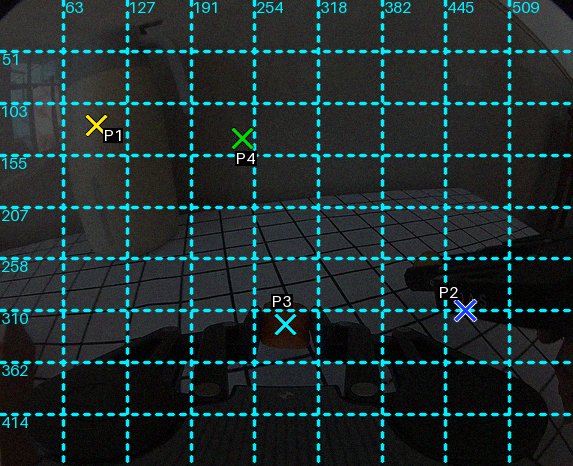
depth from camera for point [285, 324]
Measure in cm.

13.4 cm

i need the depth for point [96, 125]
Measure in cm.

19.7 cm

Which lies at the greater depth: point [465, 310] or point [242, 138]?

Point [242, 138]

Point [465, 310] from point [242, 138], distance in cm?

36.4 cm

